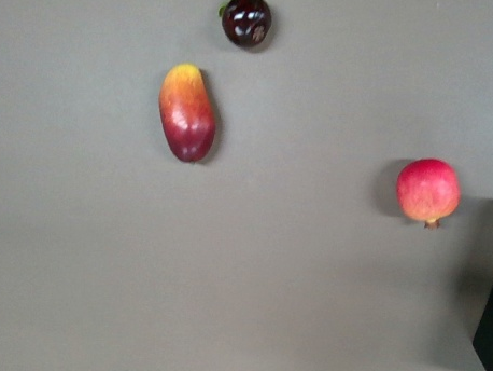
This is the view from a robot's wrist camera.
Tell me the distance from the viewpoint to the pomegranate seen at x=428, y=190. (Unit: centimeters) 49.1cm
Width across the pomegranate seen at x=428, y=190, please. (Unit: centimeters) 7.6cm
